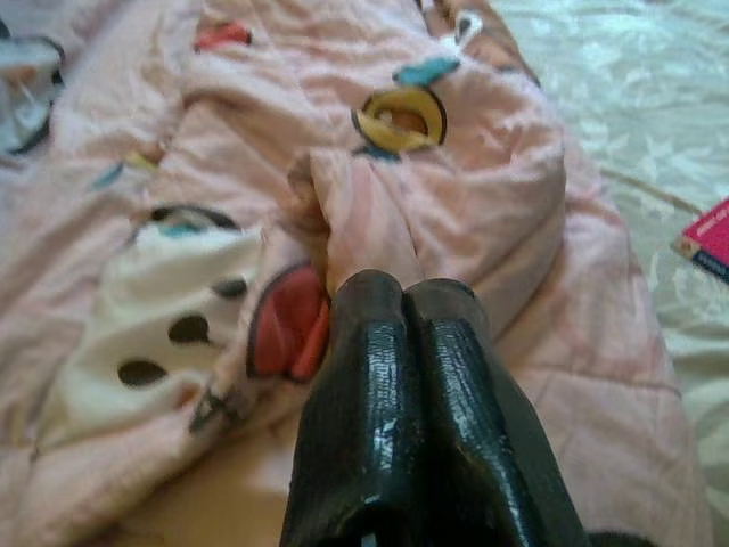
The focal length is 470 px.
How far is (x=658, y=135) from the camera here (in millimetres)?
428

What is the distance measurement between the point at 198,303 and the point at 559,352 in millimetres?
188

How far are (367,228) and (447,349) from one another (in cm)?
15.4

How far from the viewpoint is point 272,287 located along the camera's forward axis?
214 mm

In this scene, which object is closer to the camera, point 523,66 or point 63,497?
point 63,497

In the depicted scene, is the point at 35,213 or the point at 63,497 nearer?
the point at 63,497

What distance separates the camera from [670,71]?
0.506 metres

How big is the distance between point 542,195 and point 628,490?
15.2 cm

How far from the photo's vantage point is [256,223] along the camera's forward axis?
271 millimetres

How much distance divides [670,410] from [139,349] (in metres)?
0.267

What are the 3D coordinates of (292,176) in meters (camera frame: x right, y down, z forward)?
(-0.040, -0.052, 0.246)

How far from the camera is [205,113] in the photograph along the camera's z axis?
0.325 metres

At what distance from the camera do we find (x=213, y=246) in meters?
0.248

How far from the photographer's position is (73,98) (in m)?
0.420

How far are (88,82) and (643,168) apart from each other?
1.687 ft

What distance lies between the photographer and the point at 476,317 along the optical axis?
0.077m

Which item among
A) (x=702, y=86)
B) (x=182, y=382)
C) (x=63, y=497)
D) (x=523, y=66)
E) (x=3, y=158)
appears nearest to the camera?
(x=63, y=497)

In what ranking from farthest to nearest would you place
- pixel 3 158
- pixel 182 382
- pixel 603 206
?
pixel 3 158 > pixel 603 206 > pixel 182 382

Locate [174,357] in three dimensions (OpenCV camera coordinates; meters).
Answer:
(-0.088, 0.039, 0.211)

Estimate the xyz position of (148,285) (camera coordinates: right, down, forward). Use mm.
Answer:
(-113, 7, 237)

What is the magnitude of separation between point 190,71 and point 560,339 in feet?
1.081

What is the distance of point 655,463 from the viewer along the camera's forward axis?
8.68 inches

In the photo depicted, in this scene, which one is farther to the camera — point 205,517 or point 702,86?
point 702,86
